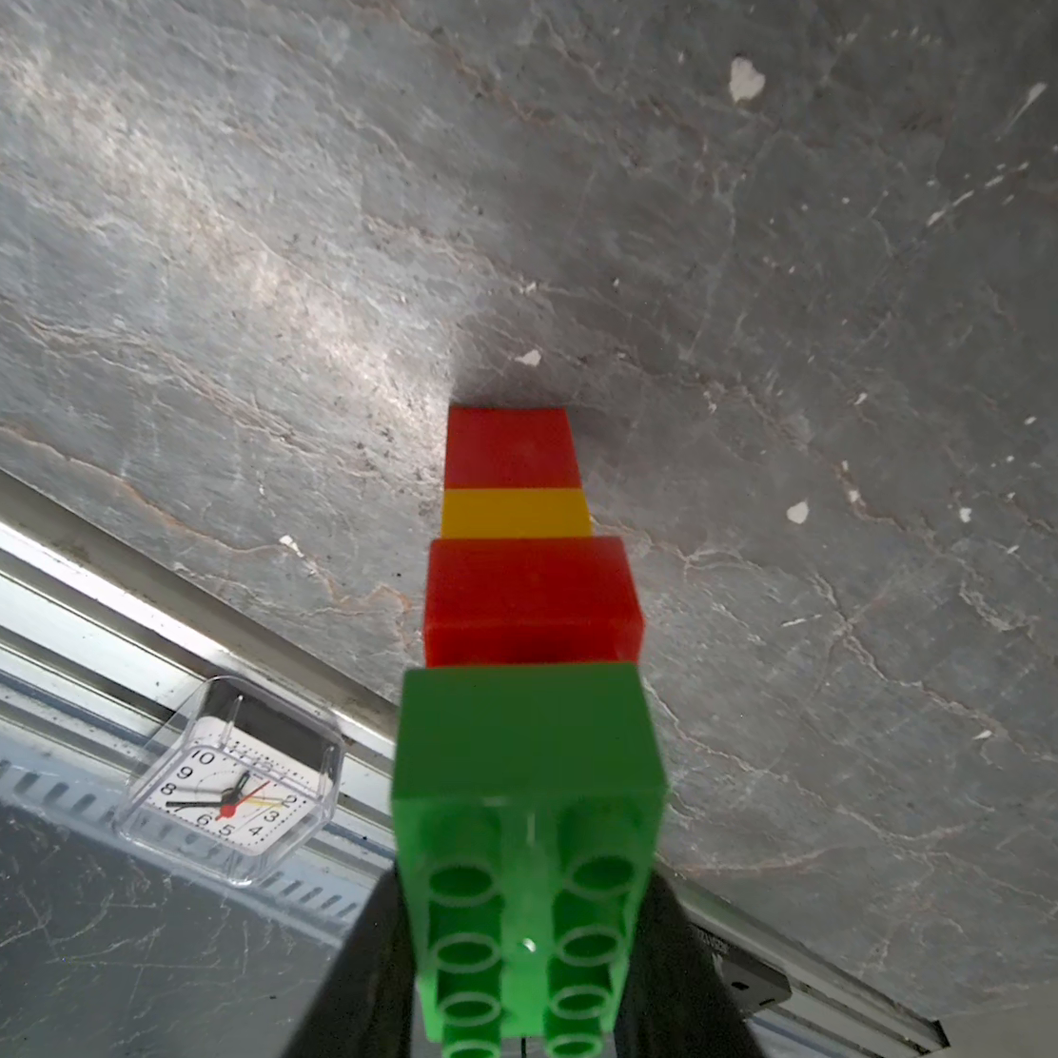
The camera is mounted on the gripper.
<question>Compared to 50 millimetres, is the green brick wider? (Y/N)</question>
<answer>N</answer>
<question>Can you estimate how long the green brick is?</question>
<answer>49 millimetres</answer>
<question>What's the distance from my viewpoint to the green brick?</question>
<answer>72 millimetres</answer>
